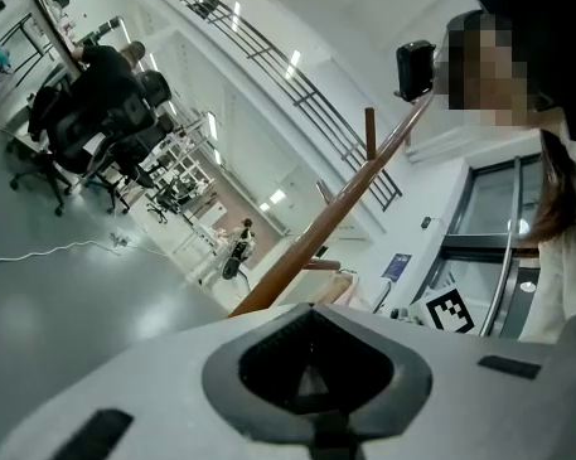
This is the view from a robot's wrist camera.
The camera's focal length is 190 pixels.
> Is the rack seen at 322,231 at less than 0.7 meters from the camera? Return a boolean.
true
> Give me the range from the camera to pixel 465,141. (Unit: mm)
Its depth is about 2409 millimeters.
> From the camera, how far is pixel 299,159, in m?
Close to 3.166 meters.
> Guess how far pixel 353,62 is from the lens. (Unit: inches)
Approximately 125.7 inches.
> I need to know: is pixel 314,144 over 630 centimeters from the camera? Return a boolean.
false
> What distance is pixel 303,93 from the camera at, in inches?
Estimated at 124.6 inches.
